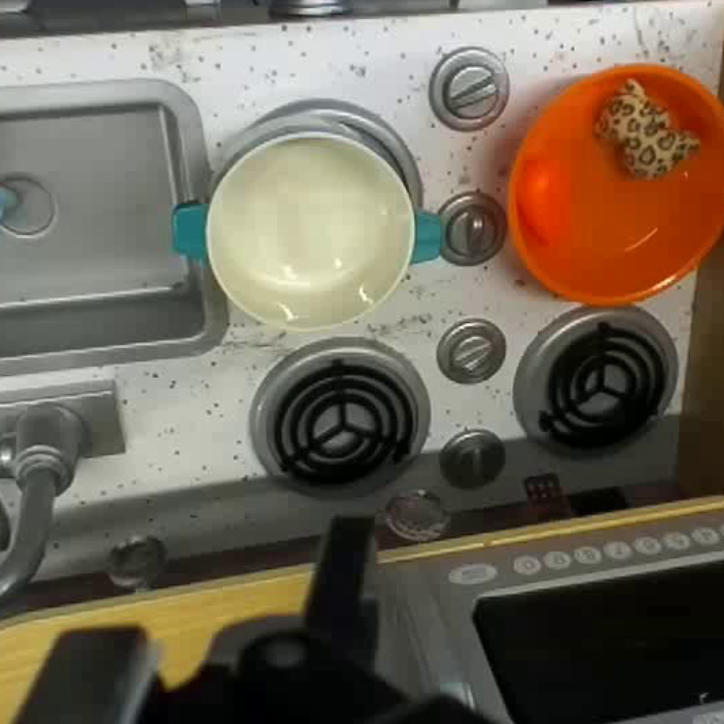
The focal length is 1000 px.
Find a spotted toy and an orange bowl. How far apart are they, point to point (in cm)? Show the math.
Spotted toy: pixel (641, 129), depth ≈ 66.5 cm
Orange bowl: pixel (611, 237), depth ≈ 70.5 cm
Offset in the image plane ≈ 6.5 cm
Depth offset = 70.5 − 66.5 = 4.0 cm
Total distance = √(offset in the image plane² + depth offset²) = √(6.5² + 4.0²) = 7.6 cm
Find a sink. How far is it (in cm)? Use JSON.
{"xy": [118, 189], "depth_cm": 68.1}
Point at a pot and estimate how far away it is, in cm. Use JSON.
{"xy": [311, 223], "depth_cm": 64.4}
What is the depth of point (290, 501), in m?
0.77
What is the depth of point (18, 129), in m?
0.65
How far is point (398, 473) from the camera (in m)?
0.77
